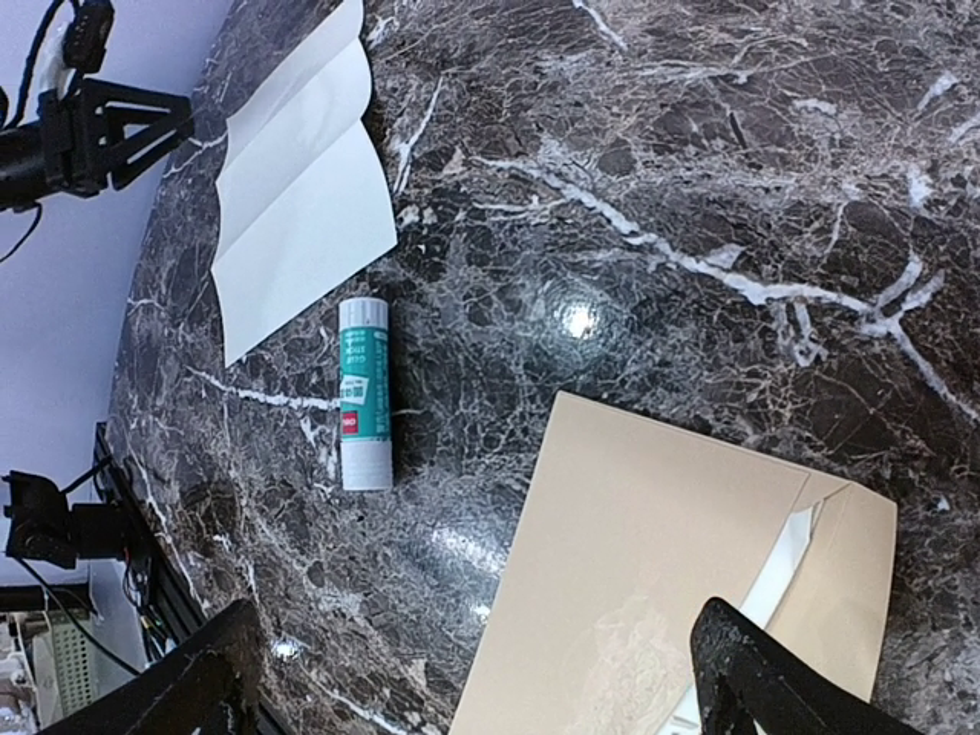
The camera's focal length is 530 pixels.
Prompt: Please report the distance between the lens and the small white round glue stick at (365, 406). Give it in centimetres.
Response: Around 23.0 cm

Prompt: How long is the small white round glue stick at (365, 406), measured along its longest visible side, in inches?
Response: Around 3.4 in

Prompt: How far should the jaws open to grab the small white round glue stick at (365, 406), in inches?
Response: Around 0.9 in

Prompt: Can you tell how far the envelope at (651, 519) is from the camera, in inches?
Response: Around 6.5 in

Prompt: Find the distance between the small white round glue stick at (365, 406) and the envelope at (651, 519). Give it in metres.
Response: Around 0.131 m

